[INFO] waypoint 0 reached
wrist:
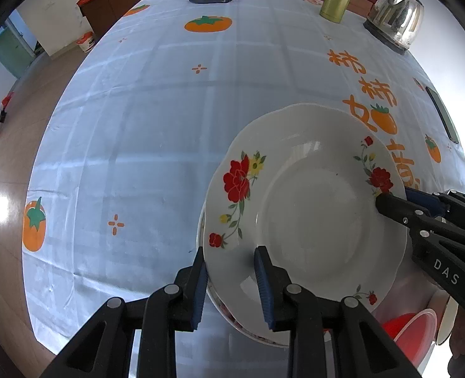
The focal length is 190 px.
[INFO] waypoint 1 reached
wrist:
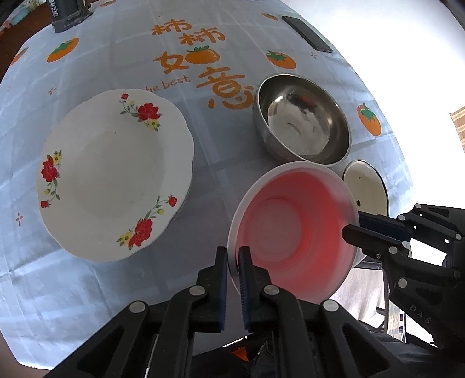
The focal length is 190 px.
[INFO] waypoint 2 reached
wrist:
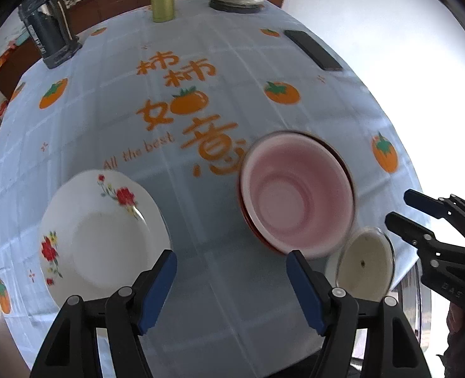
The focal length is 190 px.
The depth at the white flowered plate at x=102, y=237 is 7 in.
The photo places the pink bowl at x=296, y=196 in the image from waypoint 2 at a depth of 9 in.
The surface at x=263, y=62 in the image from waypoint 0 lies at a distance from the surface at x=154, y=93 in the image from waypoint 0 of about 6 in.
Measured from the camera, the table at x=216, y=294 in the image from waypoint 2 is 7 in away.
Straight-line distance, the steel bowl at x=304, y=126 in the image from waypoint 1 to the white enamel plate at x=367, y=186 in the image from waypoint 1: 5 in.
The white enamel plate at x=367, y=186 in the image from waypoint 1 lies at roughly 10 in from the camera.
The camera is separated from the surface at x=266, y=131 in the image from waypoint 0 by 5 in.
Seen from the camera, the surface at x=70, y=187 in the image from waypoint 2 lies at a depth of 6 in.
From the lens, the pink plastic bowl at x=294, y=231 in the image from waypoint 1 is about 7 in away.
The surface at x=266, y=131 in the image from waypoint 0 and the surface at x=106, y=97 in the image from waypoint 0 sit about 10 in from each other.
